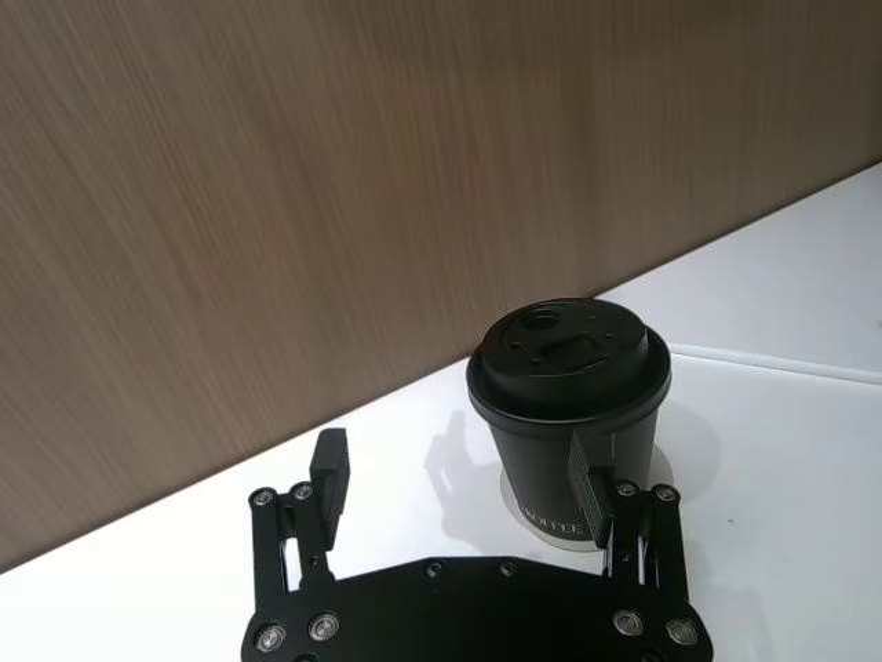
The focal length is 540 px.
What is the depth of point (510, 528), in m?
0.288
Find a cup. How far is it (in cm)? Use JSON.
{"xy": [565, 371], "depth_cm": 21.4}
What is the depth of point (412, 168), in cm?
36.1
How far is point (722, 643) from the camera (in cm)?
21.7
